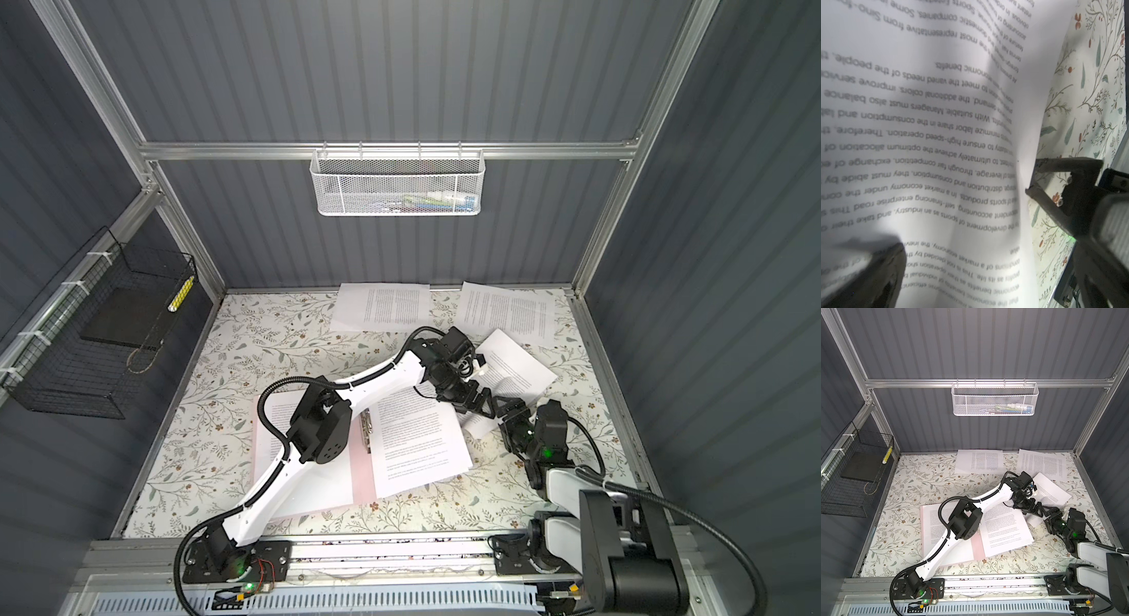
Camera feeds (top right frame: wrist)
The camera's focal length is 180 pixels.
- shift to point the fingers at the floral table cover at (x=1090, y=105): Right 5.3 inches, then up 1.5 inches
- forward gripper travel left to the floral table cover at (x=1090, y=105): 6.5 inches
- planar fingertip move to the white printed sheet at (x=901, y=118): Left 1.6 inches, then up 2.5 inches
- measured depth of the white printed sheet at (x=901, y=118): 3.2 inches
